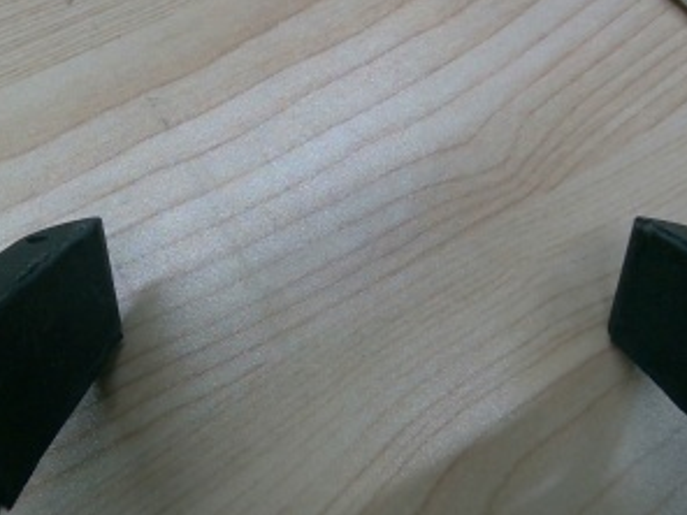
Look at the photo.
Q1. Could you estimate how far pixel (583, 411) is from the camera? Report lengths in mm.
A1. 91

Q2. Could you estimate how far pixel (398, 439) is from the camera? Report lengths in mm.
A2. 89

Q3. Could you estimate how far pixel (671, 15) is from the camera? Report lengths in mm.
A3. 127

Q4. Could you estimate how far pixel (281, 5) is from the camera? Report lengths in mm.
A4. 124

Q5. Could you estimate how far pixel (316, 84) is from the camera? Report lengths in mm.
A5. 115

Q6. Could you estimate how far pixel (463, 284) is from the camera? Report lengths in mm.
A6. 99

